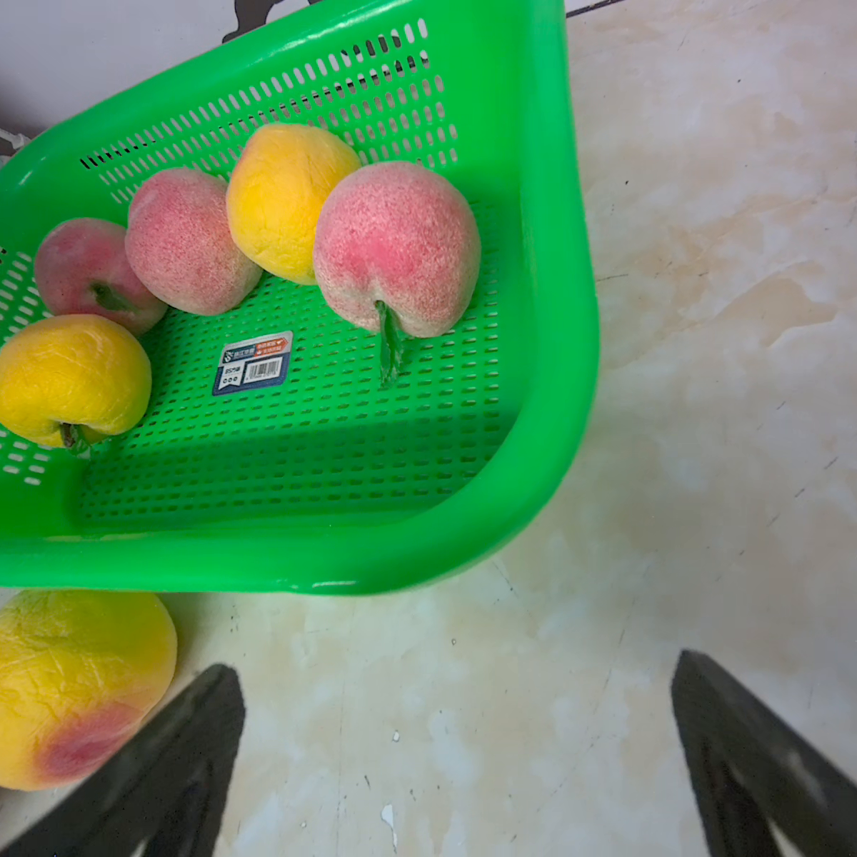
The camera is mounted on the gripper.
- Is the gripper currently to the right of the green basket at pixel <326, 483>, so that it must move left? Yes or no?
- Yes.
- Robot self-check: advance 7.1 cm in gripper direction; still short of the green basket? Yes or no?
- Yes.
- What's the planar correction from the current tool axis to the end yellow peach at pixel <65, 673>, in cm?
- Left 16 cm, down 8 cm.
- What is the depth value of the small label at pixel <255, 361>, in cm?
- 30 cm.
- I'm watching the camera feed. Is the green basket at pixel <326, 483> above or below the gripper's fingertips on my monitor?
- Above.
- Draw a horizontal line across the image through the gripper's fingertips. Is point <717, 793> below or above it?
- Below.
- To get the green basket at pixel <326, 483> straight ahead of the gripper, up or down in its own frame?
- Down.
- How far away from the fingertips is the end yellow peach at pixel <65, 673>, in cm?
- 19 cm.
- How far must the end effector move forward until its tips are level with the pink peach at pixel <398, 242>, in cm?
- 15 cm.
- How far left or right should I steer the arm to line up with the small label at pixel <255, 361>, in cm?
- Left 13 cm.
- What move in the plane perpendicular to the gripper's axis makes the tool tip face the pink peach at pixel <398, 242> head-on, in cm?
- Left 3 cm, up 6 cm.
